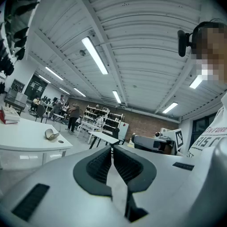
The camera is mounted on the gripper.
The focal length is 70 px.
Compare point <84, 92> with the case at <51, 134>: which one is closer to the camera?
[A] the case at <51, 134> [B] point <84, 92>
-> A
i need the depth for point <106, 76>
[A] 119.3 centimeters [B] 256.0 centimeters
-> B
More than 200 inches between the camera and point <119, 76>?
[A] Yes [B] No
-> B
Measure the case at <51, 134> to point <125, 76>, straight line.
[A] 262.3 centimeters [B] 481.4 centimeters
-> A
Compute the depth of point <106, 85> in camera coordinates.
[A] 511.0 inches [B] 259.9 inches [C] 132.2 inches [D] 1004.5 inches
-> C
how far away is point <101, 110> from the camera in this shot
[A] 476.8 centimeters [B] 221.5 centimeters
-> A
